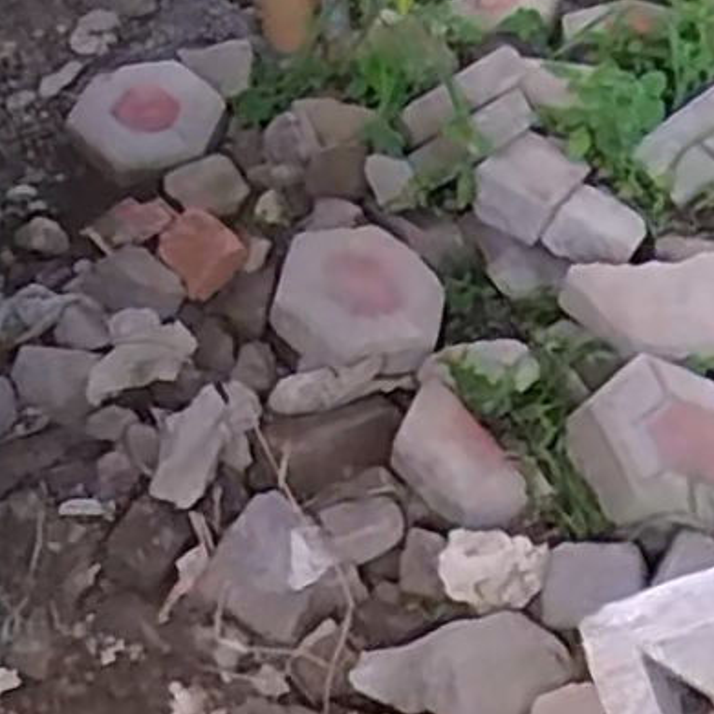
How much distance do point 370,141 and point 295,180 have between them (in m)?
0.113

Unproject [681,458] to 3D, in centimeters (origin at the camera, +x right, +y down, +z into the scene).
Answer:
(33.5, 10.2, 127.5)

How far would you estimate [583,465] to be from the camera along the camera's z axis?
127.4 centimetres

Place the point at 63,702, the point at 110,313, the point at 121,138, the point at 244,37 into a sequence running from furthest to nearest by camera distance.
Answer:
the point at 244,37 > the point at 121,138 > the point at 110,313 > the point at 63,702

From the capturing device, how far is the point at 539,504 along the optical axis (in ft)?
4.089

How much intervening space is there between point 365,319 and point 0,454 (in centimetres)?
44.6

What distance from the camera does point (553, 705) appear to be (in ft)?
3.492

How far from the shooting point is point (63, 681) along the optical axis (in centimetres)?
112.5

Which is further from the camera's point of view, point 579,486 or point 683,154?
point 683,154

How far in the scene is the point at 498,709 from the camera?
1084 mm

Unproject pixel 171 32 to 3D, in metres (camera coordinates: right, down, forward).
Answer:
(-0.278, -0.488, 1.695)

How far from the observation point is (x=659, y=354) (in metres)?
1.362

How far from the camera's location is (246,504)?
4.235ft

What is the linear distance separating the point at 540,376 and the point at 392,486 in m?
0.209

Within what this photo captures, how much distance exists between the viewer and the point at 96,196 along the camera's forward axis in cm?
149.3

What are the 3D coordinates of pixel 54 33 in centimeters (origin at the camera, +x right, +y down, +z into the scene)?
(-45.3, -48.4, 167.6)

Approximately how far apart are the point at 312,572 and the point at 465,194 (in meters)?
0.541

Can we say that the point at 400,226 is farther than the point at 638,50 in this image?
No

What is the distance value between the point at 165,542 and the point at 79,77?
75.1 centimetres

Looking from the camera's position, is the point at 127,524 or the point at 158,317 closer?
the point at 127,524

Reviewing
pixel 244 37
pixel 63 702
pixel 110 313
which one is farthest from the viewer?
pixel 244 37

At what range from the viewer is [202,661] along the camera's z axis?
1.147 m

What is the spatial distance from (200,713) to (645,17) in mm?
1154
